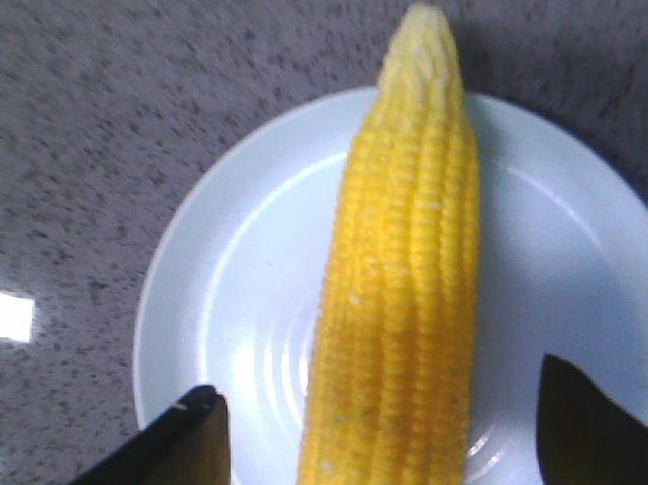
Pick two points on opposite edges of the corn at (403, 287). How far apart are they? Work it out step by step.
Real size ~ 4.4 cm
Endpoints: (325, 279), (474, 295)
Apparent size = sqrt((474 - 325)**2 + (295 - 279)**2) = 150 px
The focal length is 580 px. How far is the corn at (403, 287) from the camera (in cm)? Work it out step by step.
Depth = focal length * real size / apparent size = 580 * 4.4 / 150 = 17.0 cm
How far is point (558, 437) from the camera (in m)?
0.107
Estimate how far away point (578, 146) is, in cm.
17.2
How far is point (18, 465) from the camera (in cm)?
23.8
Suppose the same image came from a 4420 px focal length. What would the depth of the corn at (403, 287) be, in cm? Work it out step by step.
Depth = focal length * real size / apparent size = 4420 * 4.4 / 150 = 129.7 cm
